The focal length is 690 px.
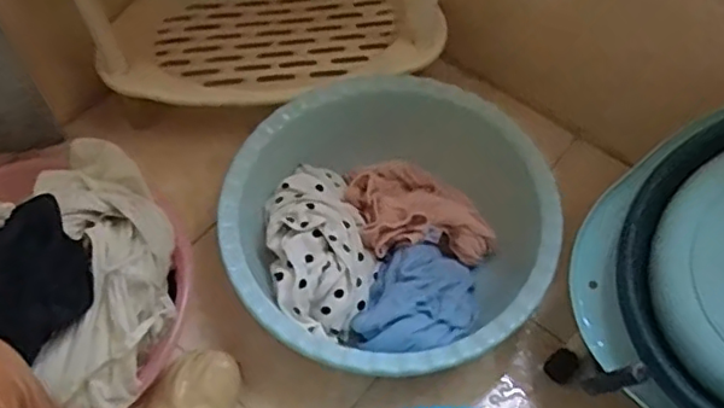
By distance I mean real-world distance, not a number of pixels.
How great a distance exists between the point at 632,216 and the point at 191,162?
0.576m

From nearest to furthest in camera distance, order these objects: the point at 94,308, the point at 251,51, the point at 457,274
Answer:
the point at 94,308 → the point at 457,274 → the point at 251,51

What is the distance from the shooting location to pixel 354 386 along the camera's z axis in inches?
31.62

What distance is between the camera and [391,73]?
3.081 ft

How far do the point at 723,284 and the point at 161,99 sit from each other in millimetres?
724

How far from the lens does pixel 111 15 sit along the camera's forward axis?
968 mm

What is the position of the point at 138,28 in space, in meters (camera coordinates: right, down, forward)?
(-0.320, -0.251, 0.982)

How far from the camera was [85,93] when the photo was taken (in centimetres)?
104.3

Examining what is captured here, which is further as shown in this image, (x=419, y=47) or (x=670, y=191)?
(x=419, y=47)

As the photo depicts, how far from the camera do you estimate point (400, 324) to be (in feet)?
2.495

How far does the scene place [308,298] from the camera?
75.2 cm

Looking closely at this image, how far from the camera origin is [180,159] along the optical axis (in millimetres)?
955

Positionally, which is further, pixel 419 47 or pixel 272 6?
pixel 272 6

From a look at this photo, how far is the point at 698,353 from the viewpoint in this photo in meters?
0.625

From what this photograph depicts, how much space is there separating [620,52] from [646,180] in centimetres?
26.1

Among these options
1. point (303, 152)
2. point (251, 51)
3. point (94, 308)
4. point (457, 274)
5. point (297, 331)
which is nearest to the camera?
point (94, 308)

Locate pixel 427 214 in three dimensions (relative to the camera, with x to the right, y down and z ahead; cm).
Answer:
(8.2, 1.3, 85.3)

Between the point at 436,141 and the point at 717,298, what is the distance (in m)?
0.393

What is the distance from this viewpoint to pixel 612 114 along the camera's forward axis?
3.047 ft

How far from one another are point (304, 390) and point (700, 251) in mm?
448

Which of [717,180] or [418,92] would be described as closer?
[717,180]

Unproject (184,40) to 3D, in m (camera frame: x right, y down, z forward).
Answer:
(-0.259, -0.238, 0.998)

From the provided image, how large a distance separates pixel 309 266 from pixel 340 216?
0.243ft
